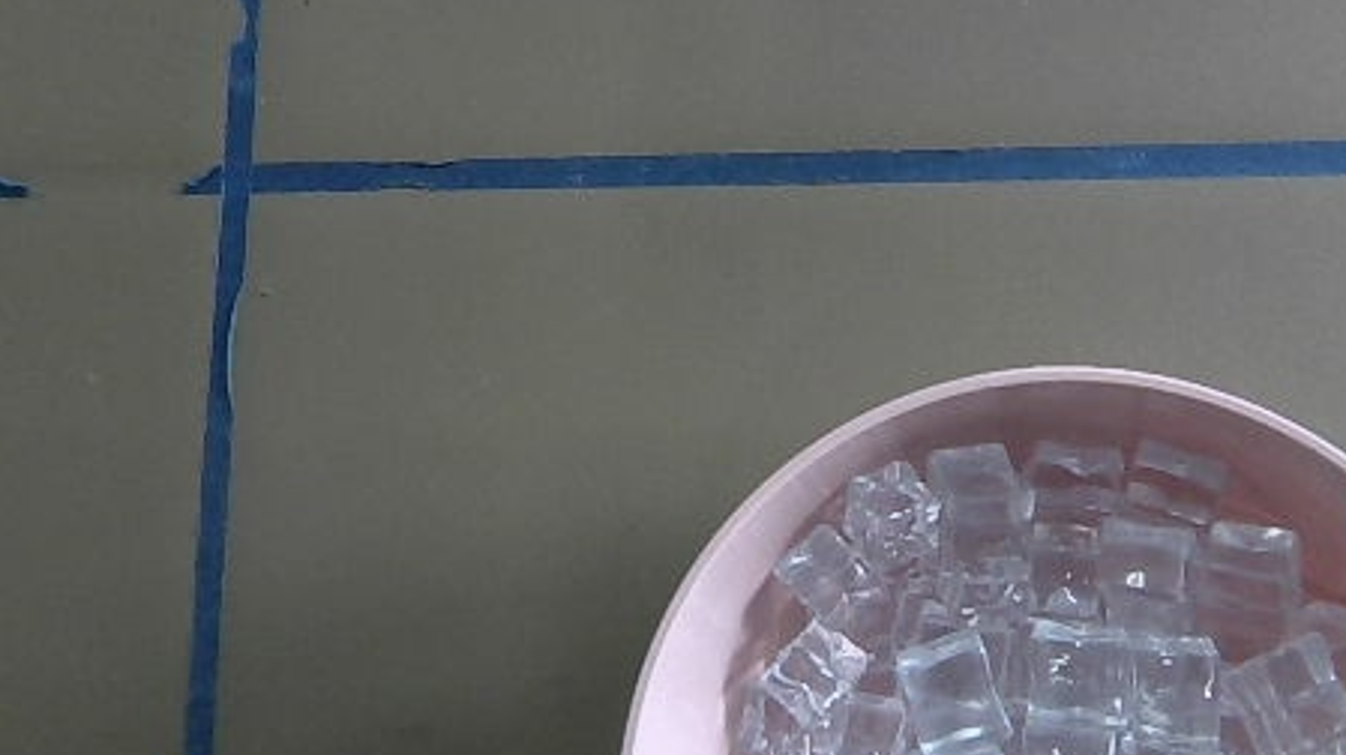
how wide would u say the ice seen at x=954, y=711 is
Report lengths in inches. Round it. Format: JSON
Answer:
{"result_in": 1}
